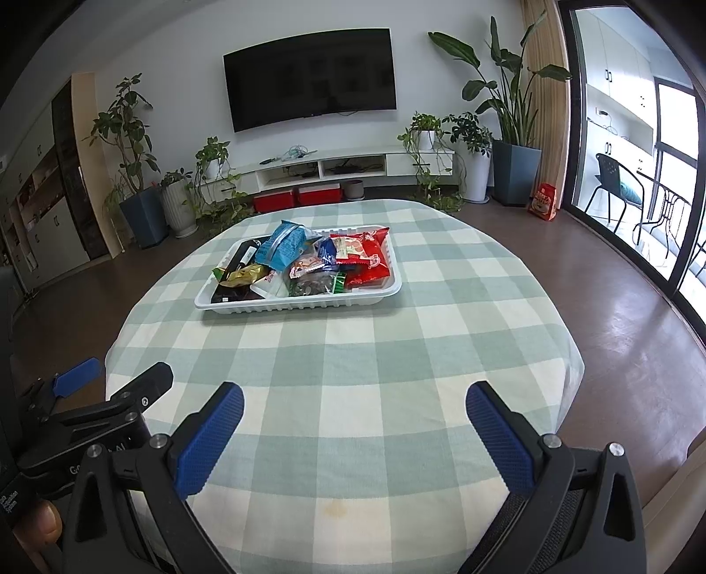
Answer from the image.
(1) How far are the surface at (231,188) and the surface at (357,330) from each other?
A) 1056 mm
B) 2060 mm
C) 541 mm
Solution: B) 2060 mm
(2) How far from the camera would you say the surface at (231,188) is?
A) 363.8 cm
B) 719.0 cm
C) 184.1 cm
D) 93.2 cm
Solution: C) 184.1 cm
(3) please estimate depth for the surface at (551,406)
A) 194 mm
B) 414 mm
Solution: A) 194 mm
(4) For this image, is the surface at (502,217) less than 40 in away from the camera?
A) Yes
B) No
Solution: B) No
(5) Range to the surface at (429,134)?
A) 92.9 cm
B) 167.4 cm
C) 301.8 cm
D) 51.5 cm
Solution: B) 167.4 cm
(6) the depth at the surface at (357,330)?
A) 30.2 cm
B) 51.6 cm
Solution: A) 30.2 cm
